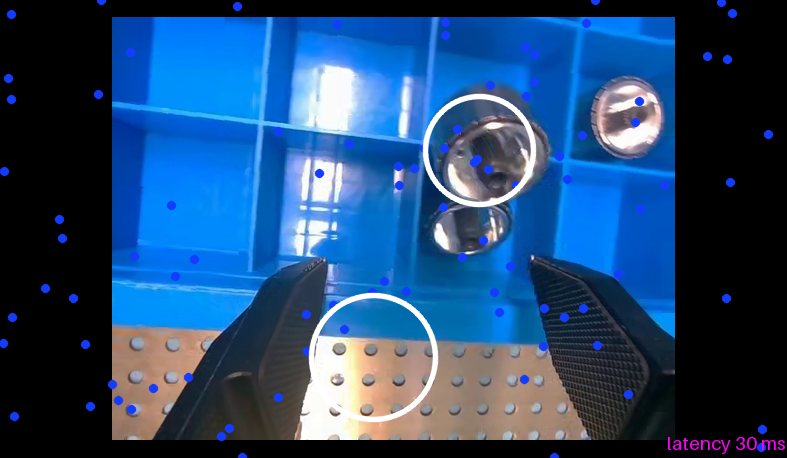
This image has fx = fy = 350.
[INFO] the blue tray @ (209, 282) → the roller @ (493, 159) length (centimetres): 9.4
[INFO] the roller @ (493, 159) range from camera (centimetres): 10.4
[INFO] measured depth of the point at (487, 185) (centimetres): 10.7
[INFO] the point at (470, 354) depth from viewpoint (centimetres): 19.2
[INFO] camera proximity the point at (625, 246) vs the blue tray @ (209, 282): blue tray @ (209, 282)
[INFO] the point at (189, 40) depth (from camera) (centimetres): 14.5
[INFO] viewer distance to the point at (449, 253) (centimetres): 14.2
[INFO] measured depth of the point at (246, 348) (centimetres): 6.3
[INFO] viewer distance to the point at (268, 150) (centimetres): 12.7
